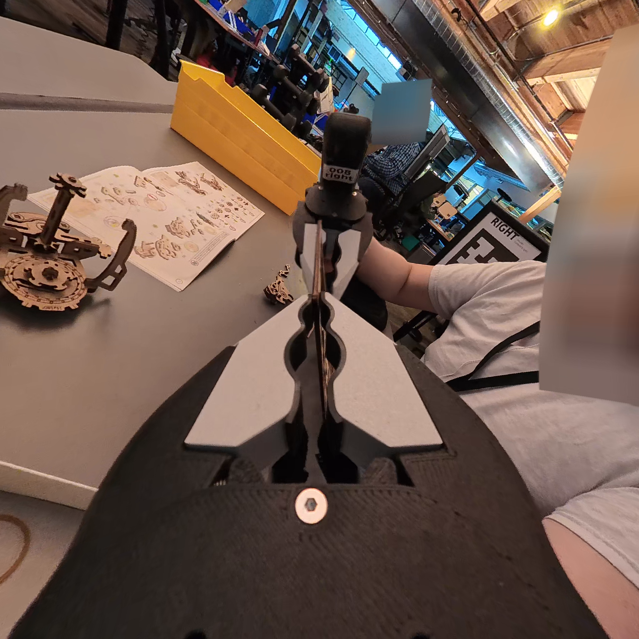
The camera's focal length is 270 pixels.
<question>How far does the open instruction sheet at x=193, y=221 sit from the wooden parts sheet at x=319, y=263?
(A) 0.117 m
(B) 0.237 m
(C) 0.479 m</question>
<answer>B</answer>
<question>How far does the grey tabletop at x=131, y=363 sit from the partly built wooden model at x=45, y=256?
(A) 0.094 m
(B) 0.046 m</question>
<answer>A</answer>
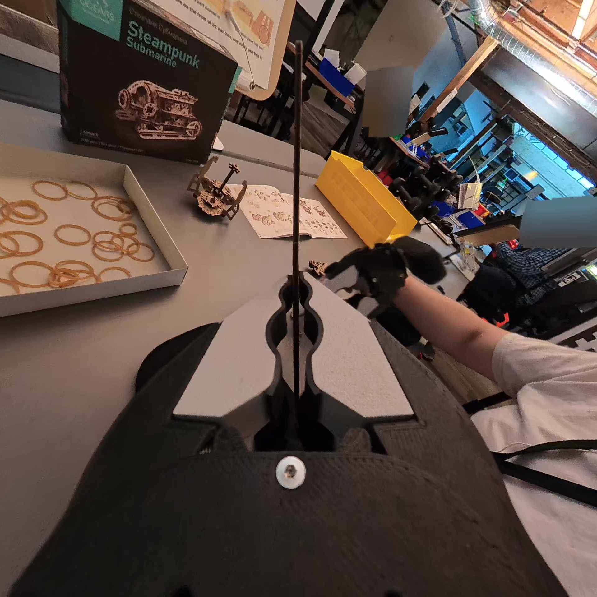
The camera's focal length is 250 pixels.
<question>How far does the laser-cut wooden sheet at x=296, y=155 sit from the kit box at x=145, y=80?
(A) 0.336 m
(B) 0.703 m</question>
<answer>A</answer>
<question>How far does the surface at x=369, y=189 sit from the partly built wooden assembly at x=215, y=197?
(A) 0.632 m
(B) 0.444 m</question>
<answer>A</answer>
